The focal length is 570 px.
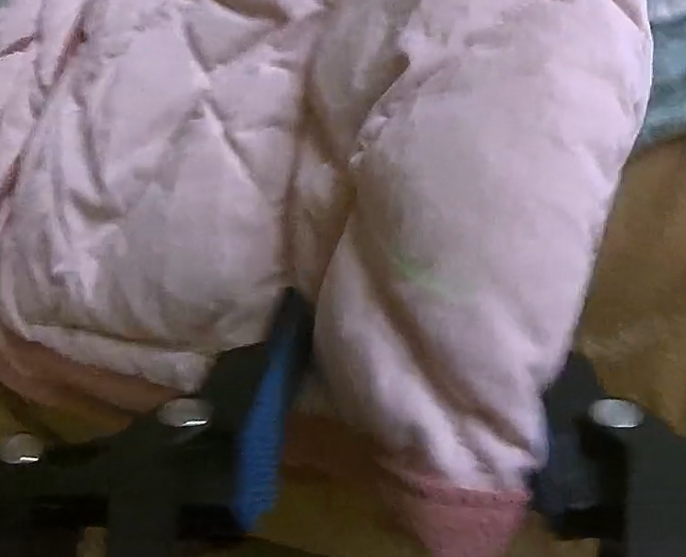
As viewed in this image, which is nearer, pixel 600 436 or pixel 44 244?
pixel 600 436

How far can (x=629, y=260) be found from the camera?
117mm

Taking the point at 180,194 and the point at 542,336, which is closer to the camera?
the point at 542,336

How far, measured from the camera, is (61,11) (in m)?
0.290

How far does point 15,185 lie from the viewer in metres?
0.238

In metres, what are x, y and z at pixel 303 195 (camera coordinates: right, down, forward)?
(-0.009, -0.019, 0.130)

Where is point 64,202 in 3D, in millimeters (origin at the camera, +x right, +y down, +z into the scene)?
(-99, -23, 183)

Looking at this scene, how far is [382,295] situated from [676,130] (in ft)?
0.273

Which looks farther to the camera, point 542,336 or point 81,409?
point 81,409

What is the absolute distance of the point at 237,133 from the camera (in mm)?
148

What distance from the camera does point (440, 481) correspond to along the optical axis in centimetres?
8.4

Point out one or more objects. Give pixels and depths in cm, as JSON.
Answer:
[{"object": "jacket", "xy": [238, 40], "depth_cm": 16.3}]

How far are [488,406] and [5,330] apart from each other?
0.234m

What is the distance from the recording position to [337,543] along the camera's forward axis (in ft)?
0.632

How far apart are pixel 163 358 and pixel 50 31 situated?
9.66 inches

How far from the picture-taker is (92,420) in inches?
8.28

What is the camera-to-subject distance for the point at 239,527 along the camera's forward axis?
7.1cm
